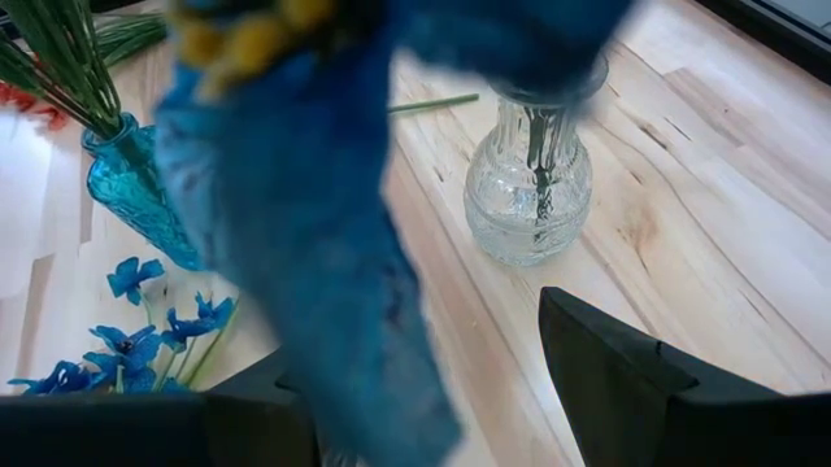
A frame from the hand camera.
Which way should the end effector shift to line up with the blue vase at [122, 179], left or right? left
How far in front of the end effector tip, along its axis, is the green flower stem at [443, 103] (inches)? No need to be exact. 12
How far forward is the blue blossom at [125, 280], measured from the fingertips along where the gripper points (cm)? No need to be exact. 15
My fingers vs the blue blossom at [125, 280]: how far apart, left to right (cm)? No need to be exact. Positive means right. -21
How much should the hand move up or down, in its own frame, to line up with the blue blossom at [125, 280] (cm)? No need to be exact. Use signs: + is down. 7
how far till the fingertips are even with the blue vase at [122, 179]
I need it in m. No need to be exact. 0.14
